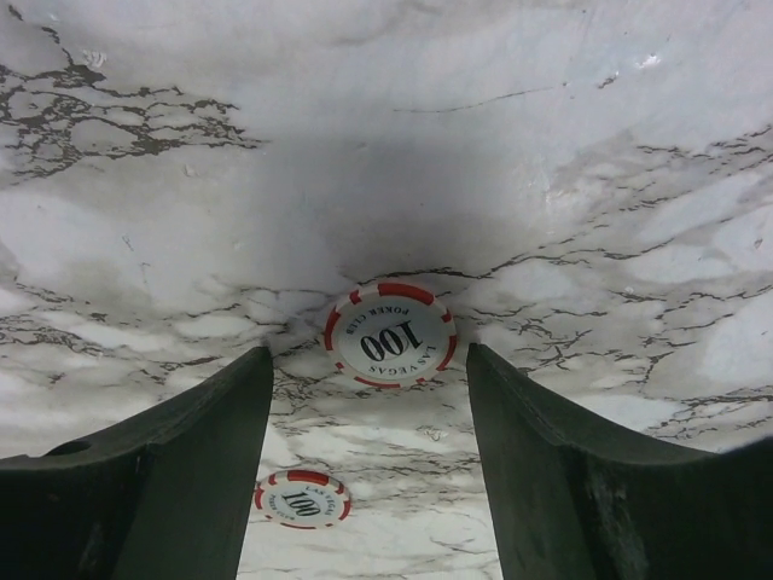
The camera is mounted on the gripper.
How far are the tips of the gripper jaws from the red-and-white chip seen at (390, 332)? approx. 0.4in
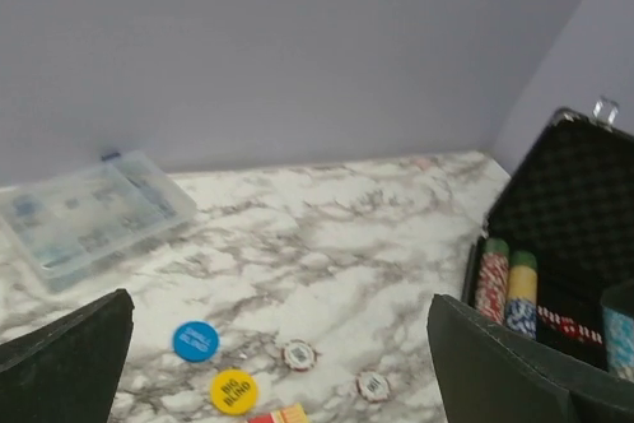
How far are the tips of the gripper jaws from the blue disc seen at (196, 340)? approx. 16.5in
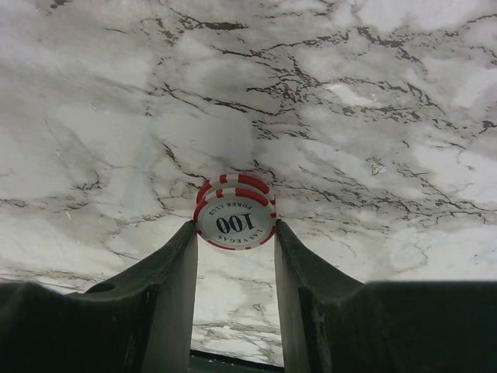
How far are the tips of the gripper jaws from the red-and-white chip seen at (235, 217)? approx. 0.5in
